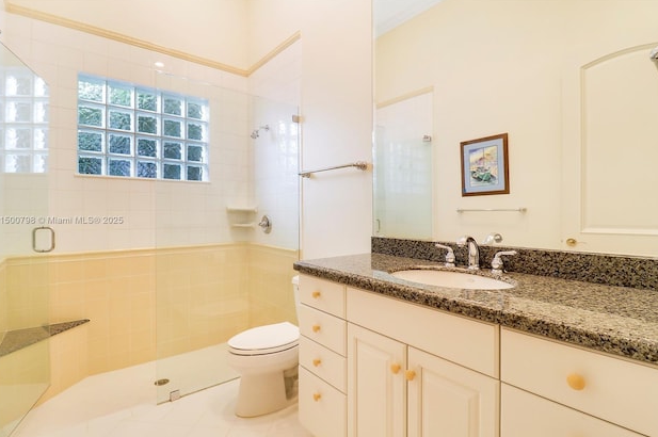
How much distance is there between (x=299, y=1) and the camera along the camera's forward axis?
2238 mm

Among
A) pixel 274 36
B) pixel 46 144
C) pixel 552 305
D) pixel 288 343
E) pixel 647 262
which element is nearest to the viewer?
pixel 552 305

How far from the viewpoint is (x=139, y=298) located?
90.4 inches

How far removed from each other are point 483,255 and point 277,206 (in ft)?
5.13

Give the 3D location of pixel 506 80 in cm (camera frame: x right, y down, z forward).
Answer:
(69, -54, 121)

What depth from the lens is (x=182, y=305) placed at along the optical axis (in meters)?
2.23

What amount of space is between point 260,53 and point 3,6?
64.2 inches

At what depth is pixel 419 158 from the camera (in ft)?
5.04

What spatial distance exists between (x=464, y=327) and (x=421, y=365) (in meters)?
0.19

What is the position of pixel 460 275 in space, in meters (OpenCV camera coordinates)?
(0.51, 0.22, 1.21)

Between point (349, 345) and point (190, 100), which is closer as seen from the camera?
point (349, 345)

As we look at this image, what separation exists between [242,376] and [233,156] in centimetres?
161

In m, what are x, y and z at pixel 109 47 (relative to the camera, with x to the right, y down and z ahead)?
(-1.61, -1.26, 2.28)

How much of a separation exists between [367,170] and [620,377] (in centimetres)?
134

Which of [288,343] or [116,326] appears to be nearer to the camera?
[288,343]

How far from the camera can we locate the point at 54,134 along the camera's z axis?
2.09 metres

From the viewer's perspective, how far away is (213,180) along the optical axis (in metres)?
2.45

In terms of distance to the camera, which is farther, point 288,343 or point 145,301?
point 145,301

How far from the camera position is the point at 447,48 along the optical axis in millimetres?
1420

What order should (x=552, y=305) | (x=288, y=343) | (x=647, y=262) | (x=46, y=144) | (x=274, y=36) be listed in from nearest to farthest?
(x=552, y=305) → (x=647, y=262) → (x=288, y=343) → (x=46, y=144) → (x=274, y=36)

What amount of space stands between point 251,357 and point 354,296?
83cm

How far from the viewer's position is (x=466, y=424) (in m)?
0.77

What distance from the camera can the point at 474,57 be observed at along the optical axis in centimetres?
132
